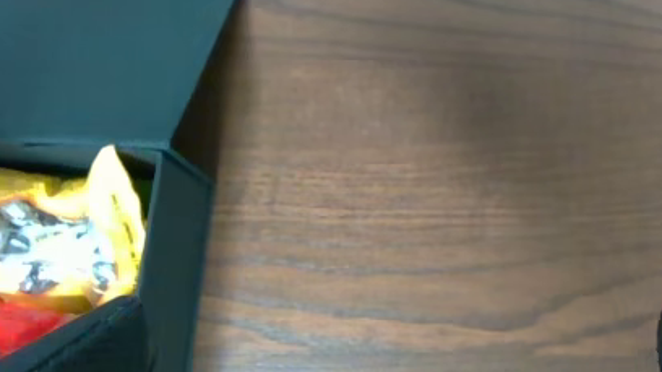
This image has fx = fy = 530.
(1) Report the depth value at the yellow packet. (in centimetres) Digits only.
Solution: 28.1
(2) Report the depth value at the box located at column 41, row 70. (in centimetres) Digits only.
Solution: 30.9
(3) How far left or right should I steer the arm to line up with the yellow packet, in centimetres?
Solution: 19.2 to the left
